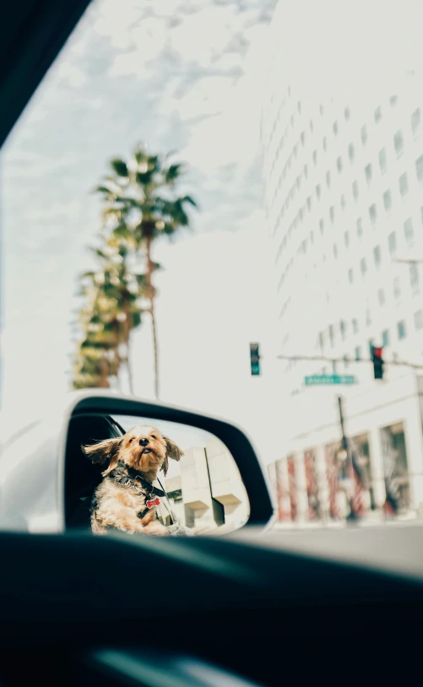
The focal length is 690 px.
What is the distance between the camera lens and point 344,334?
64.4 meters

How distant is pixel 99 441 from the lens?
151 centimetres

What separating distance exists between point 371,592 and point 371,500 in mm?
58965

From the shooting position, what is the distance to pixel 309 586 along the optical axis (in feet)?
3.31

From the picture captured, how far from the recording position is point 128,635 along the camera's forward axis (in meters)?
0.88

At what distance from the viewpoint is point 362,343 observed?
60281mm

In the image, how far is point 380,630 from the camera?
1071mm

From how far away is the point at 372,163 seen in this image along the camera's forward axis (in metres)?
60.1

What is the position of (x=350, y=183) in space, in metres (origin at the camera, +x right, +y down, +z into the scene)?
(13.18, -15.14, 64.88)

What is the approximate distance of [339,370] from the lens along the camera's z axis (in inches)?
2530

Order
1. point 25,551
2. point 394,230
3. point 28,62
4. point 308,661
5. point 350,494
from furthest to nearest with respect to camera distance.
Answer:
point 394,230 → point 350,494 → point 28,62 → point 308,661 → point 25,551

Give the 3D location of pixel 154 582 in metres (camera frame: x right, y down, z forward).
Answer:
(-0.07, 0.31, 0.88)

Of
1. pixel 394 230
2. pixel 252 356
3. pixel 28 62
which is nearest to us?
pixel 28 62

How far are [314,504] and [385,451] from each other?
13458mm

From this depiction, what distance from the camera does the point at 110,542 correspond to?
0.87 meters

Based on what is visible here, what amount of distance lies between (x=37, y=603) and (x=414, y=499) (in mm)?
52227

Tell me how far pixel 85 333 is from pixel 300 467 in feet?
106

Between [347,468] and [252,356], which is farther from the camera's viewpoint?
[347,468]

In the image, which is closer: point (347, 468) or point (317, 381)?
point (317, 381)

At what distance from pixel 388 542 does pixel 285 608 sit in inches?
10.4

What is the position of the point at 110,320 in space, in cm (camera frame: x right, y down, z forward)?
(-670, -154, 4534)

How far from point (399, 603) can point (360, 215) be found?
63.7m

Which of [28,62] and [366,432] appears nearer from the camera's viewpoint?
[28,62]
